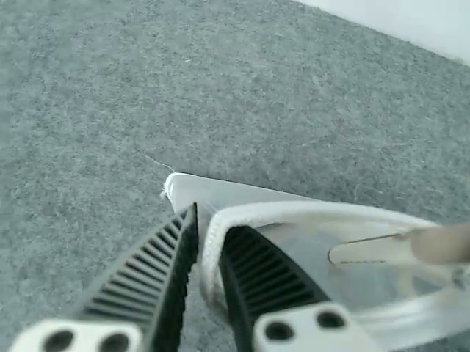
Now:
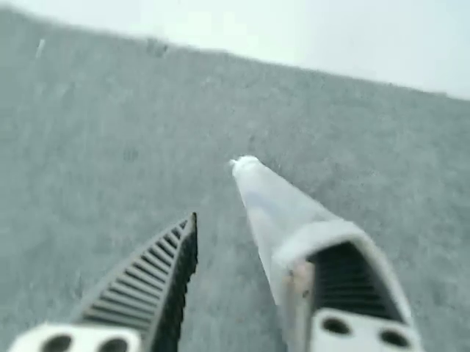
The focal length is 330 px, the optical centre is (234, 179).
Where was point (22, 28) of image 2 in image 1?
out of view
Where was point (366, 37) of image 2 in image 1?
out of view
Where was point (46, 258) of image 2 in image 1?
[24, 175]
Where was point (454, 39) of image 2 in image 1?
out of view
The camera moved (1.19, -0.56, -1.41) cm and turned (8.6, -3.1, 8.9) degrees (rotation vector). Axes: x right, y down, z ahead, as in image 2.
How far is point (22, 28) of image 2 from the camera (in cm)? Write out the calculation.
Match in image 1: out of view, so can't triangulate
Estimated depth ≈ 46.6 cm
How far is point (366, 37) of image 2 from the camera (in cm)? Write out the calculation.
Match in image 1: out of view, so can't triangulate
Estimated depth ≈ 40.8 cm
